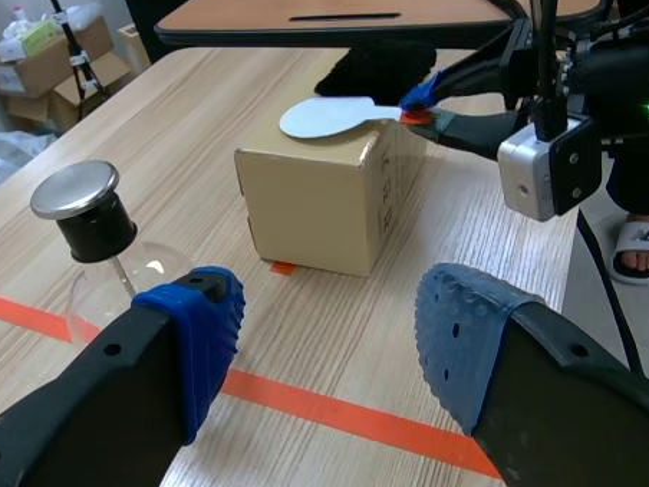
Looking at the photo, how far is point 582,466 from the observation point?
93 millimetres

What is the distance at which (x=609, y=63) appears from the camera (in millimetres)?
306

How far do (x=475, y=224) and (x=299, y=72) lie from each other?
1.218 feet

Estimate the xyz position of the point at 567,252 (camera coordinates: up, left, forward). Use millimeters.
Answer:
(-7, -180, 430)

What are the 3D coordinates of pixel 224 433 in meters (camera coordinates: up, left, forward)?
(-0.118, 0.062, 0.344)

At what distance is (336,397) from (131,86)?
0.591 metres

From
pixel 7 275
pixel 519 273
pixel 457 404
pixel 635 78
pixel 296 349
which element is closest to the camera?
pixel 457 404

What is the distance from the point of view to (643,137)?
1.040 feet

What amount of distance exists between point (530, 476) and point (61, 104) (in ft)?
7.645

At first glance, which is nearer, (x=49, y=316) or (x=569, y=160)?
(x=569, y=160)

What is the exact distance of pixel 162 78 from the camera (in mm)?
780

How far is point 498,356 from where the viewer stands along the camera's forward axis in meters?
0.115

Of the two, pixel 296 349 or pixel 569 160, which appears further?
pixel 296 349

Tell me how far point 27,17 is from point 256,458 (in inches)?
93.24

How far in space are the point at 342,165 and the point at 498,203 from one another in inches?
6.91

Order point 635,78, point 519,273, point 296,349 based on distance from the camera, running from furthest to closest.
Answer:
point 519,273 → point 296,349 → point 635,78

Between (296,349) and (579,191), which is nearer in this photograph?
(579,191)

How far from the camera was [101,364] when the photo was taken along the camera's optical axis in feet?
0.306

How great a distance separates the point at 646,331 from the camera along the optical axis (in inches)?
48.24

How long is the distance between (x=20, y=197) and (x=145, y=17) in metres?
0.829

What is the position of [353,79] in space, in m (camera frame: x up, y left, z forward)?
(0.125, -0.022, 0.441)

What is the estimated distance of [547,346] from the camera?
3.98 inches

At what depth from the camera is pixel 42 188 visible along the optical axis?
301 mm
